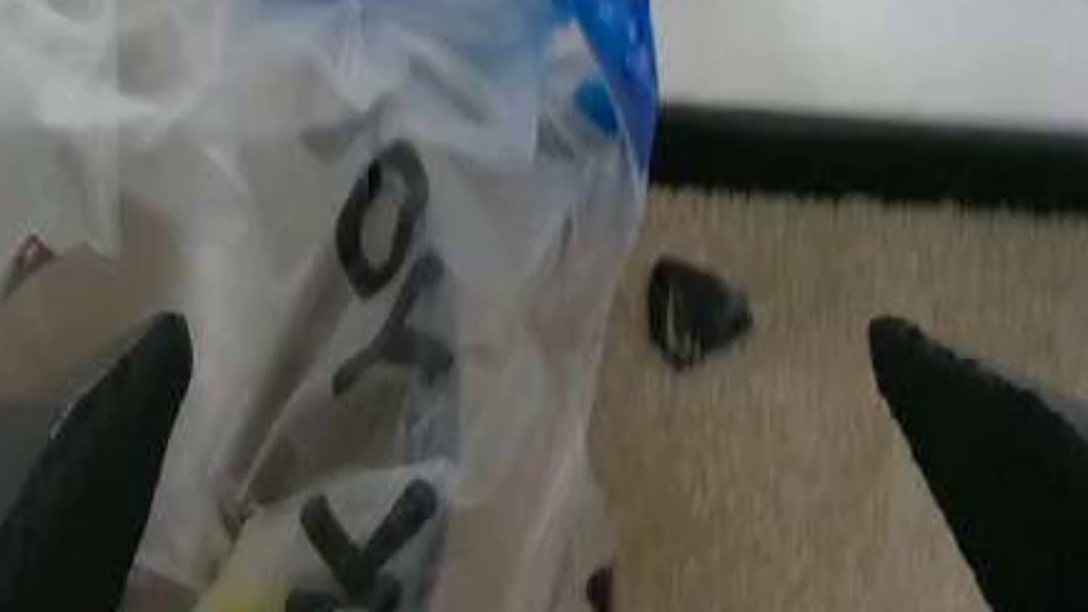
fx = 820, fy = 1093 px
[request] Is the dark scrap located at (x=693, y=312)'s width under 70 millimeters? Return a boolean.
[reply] true
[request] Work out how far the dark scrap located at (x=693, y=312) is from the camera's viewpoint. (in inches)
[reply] About 18 inches from the camera.
